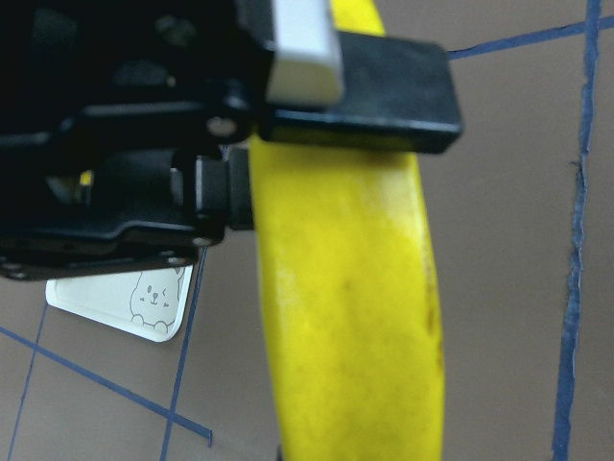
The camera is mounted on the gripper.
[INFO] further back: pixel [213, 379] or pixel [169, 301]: pixel [169, 301]
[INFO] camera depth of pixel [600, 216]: 303 mm
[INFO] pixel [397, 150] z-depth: 86 mm
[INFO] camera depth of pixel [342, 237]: 88 mm
